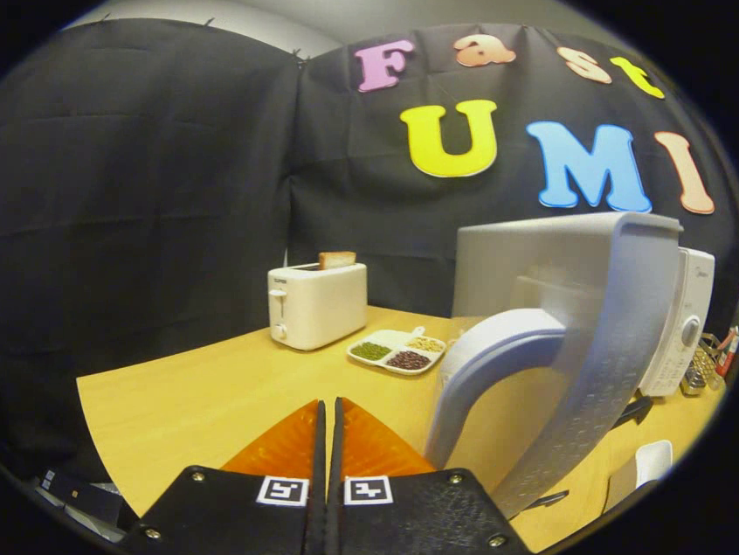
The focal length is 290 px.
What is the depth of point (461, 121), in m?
0.655
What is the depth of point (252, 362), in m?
0.472
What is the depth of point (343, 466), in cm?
8.3
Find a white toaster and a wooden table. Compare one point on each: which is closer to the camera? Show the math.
White toaster: pixel (315, 306), depth ≈ 51.2 cm
Wooden table: pixel (189, 400), depth ≈ 33.4 cm
Compare the depths: 33.4 < 51.2
Closer to the camera: wooden table
